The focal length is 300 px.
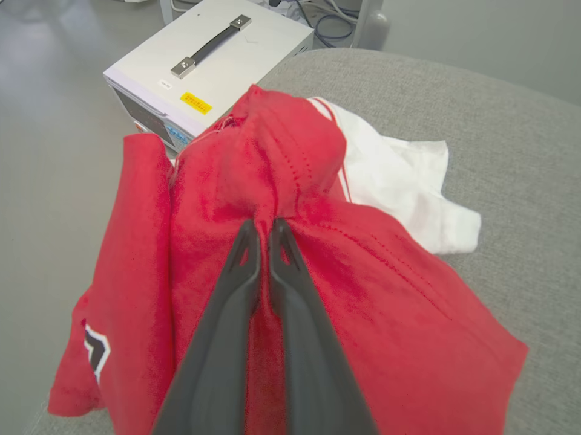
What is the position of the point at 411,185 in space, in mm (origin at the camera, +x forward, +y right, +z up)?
(178, 69, 19)

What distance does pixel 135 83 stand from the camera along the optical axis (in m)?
0.492

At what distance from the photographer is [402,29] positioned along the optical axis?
1.553 ft

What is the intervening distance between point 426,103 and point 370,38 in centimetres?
34.0

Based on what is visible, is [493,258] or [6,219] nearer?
[493,258]

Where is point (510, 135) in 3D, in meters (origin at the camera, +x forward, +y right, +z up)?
(0.224, 0.156, 0.059)

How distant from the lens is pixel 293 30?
1.863ft

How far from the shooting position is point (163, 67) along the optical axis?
50.7 cm

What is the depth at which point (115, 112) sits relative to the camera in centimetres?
71.0

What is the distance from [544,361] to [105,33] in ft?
3.841

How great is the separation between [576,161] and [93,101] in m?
0.931

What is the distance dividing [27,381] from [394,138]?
71.4 cm

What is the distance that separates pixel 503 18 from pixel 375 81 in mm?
295

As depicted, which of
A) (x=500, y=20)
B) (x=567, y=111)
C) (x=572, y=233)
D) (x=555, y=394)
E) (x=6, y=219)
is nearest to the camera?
(x=555, y=394)

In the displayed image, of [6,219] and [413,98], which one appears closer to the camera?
[413,98]

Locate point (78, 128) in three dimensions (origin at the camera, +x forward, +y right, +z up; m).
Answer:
(0.689, -0.548, 0.231)

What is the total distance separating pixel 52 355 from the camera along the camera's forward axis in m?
0.497

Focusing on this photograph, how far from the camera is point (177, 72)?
1.635ft

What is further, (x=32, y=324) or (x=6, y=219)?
(x=6, y=219)

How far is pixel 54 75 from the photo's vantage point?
2.495 ft

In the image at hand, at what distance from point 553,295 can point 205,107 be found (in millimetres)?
475

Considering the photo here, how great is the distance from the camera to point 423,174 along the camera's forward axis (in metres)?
0.190

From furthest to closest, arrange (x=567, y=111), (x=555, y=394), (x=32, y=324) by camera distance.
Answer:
1. (x=32, y=324)
2. (x=567, y=111)
3. (x=555, y=394)
